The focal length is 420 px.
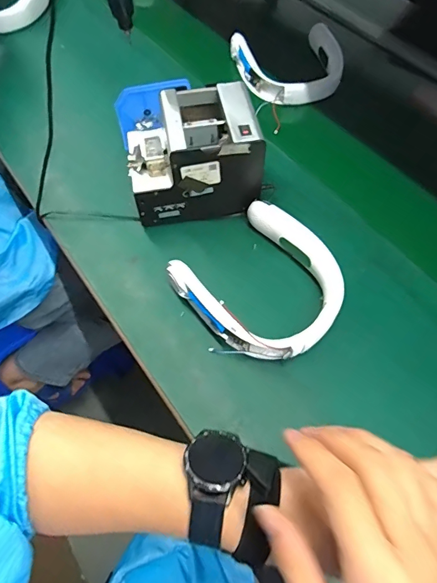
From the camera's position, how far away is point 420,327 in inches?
24.01

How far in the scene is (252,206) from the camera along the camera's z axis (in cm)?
61.0

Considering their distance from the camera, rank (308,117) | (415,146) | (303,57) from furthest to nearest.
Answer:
(303,57) → (415,146) → (308,117)

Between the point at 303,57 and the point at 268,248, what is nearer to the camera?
the point at 268,248

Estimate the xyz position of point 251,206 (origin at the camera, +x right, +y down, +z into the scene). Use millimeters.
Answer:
(49, -127, 610)

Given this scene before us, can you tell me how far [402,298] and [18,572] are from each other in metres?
0.545

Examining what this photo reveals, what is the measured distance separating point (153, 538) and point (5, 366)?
0.553 metres

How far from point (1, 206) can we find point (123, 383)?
2.157ft

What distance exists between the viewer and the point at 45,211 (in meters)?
0.659

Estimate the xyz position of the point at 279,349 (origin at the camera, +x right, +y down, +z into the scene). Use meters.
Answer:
(0.074, 0.069, 0.511)

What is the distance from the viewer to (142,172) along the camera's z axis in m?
0.586

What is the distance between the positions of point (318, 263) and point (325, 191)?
5.43 inches

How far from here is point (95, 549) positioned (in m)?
1.157

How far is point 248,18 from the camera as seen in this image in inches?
75.63

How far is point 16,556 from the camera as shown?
282mm

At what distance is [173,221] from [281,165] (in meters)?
0.188

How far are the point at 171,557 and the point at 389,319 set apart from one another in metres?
0.441

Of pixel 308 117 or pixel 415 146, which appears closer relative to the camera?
pixel 308 117

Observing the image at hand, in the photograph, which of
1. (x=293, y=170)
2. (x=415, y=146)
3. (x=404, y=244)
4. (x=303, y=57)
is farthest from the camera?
(x=303, y=57)

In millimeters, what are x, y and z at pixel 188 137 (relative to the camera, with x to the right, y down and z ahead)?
(-41, -217, 571)

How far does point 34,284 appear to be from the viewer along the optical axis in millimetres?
760

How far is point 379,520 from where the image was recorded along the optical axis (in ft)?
0.755

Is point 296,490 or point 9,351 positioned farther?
point 9,351
